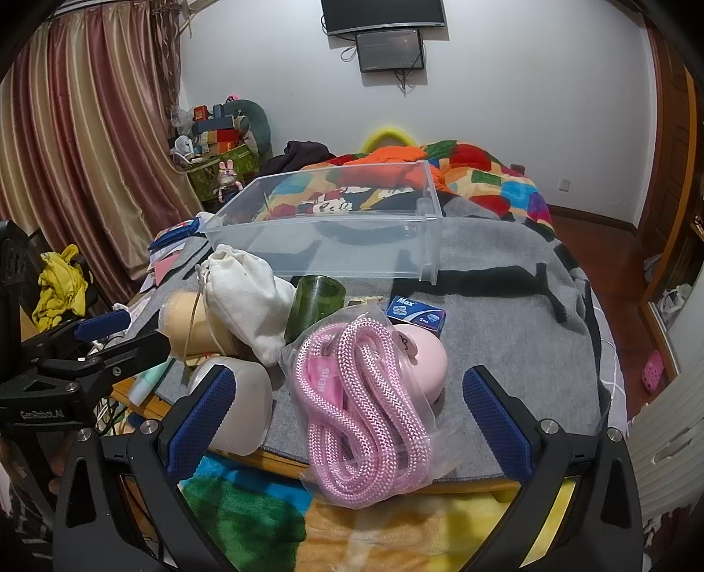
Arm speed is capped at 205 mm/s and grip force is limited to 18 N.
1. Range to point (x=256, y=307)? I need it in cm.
18.8
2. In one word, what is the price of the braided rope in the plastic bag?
Unknown
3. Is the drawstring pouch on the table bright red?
No, the drawstring pouch is white.
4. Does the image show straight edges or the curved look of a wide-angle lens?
Curved, wide-angle distortion
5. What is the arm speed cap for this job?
205 mm/s
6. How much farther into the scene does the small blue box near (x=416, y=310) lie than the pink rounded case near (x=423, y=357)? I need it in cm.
7.0
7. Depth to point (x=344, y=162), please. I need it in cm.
100.4
